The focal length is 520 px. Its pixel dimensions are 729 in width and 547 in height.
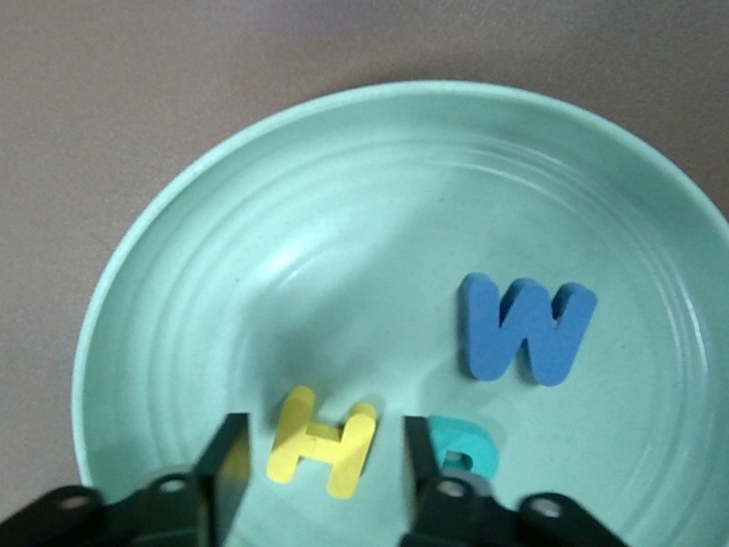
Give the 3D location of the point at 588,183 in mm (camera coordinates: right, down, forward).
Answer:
(63, -25, 147)

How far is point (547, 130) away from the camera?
0.439ft

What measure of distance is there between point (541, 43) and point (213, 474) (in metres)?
0.143

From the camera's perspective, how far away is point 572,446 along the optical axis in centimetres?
17.4

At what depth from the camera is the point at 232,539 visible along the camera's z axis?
18.1 cm

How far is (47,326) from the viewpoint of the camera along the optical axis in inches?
6.68

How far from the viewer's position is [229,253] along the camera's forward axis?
6.18 inches

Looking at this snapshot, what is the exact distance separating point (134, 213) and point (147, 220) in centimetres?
3.2

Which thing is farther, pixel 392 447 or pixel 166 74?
pixel 392 447

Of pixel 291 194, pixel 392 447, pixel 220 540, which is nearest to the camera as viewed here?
pixel 220 540

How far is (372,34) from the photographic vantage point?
14.5 centimetres

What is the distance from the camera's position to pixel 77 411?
145mm

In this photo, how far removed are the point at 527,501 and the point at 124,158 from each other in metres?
0.142

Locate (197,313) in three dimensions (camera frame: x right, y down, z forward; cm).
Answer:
(-5.2, 1.2, 16.2)

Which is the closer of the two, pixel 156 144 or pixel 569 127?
pixel 569 127

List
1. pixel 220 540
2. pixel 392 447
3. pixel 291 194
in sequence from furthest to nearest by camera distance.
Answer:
pixel 392 447 → pixel 291 194 → pixel 220 540

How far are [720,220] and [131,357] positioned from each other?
0.545 feet

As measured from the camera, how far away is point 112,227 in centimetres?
16.0

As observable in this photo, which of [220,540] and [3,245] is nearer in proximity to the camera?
[220,540]

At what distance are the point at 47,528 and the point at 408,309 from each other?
0.105 m

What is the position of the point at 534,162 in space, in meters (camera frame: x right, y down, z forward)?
(0.048, -0.031, 0.146)

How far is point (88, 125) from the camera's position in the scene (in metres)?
0.152

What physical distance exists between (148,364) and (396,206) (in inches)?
3.57
